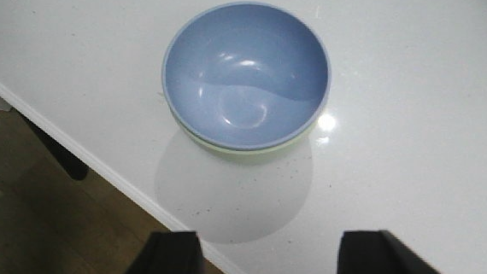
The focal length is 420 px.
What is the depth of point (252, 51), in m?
0.391
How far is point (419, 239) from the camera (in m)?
0.342
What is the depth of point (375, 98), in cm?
41.0
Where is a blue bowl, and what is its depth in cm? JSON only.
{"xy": [247, 67], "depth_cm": 39.7}
